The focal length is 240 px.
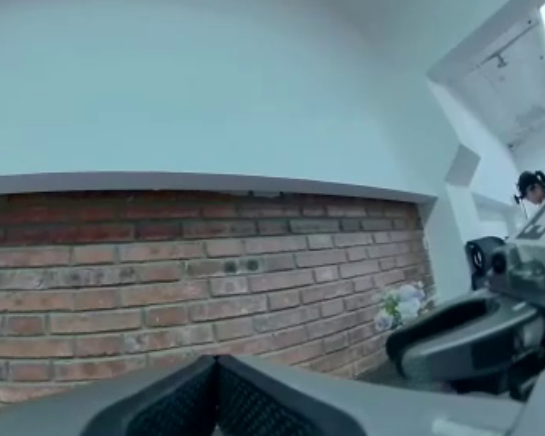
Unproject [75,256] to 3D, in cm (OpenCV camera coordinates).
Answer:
(-46.7, 9.2, 44.9)

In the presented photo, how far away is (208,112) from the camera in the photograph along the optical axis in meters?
0.61

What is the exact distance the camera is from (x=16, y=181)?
337 millimetres

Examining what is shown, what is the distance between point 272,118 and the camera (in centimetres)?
72.2

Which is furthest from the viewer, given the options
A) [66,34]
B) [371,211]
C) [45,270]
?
[371,211]

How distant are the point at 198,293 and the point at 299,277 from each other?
1.070ft

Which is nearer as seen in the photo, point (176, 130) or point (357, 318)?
point (176, 130)

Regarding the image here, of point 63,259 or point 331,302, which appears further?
point 331,302

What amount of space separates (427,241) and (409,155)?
444mm

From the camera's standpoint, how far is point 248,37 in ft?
2.69

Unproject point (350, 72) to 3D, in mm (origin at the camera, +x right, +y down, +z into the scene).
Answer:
(413, -707, 1124)

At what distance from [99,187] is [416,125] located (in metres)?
1.48

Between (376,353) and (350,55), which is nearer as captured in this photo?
(376,353)

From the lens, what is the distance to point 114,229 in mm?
518

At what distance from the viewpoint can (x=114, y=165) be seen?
44.1cm

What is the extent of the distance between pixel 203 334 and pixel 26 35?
1044mm

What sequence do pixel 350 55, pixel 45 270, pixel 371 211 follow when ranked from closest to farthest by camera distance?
pixel 45 270 → pixel 371 211 → pixel 350 55

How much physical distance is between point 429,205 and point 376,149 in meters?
0.51

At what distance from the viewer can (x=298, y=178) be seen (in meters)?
0.70

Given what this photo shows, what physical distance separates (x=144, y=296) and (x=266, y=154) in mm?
496

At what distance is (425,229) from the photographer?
1.24 m

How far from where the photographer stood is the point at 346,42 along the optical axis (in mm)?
1270

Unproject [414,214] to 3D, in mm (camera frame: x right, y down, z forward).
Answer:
(748, -21, 1250)
